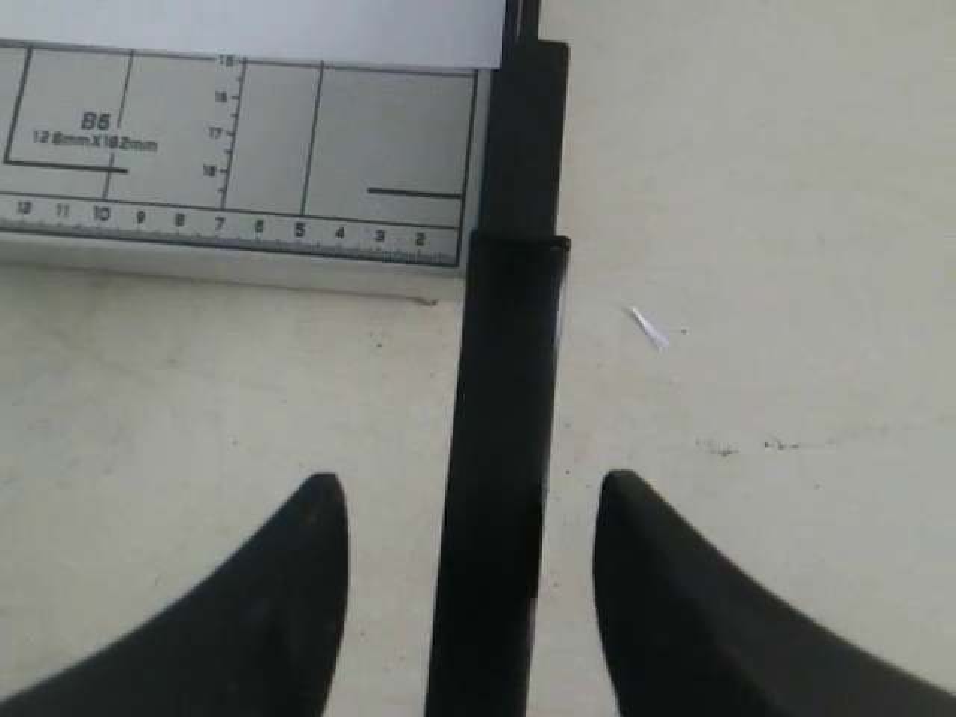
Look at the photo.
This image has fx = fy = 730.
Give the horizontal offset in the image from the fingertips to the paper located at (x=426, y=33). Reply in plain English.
Close to 1.1 centimetres to the left.
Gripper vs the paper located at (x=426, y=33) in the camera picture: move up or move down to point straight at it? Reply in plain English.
Up, in its own frame.
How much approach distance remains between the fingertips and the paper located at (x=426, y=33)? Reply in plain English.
About 10.8 centimetres.
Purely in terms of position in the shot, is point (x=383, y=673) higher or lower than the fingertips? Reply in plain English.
In the shot, point (x=383, y=673) appears lower than the fingertips.
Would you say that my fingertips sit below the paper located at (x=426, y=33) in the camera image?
Yes.
